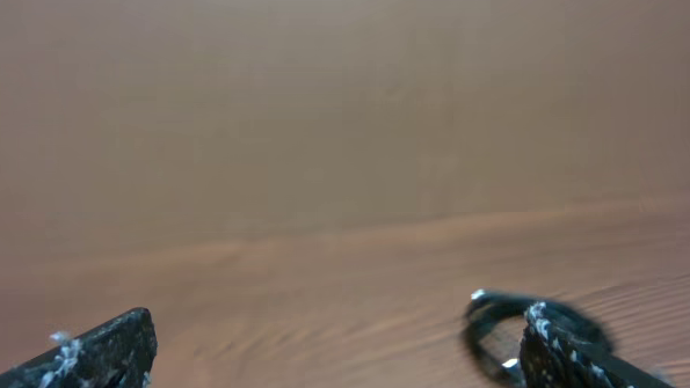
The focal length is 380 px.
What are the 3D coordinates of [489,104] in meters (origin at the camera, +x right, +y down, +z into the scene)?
(0.248, -0.153, 0.647)

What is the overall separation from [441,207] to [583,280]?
0.26 metres

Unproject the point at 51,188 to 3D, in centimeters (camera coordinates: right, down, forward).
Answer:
(-44.5, -0.9, 56.4)

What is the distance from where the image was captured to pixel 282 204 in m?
0.63

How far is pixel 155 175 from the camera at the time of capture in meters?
0.58

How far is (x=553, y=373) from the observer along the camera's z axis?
81mm

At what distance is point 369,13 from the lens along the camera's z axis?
0.57 metres

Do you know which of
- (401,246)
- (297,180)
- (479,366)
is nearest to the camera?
(479,366)

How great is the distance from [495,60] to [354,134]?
0.27m

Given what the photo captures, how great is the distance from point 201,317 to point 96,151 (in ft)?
1.03

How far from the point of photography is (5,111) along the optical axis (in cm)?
52.5

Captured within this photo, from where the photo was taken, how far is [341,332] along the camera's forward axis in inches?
16.13

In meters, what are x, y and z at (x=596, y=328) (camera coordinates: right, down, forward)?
(0.256, 0.137, 0.379)

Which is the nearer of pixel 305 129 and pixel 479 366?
pixel 479 366

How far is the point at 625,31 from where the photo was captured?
65.1 centimetres

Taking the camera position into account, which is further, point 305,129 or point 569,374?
point 305,129

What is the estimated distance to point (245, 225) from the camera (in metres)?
0.63

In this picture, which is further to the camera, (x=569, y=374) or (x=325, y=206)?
(x=325, y=206)

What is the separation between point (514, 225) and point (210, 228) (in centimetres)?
51.2

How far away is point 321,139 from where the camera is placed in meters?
0.61

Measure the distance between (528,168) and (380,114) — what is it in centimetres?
30.2

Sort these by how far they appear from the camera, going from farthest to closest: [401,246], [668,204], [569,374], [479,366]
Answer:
1. [668,204]
2. [401,246]
3. [479,366]
4. [569,374]

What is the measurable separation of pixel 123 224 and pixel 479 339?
1.791ft
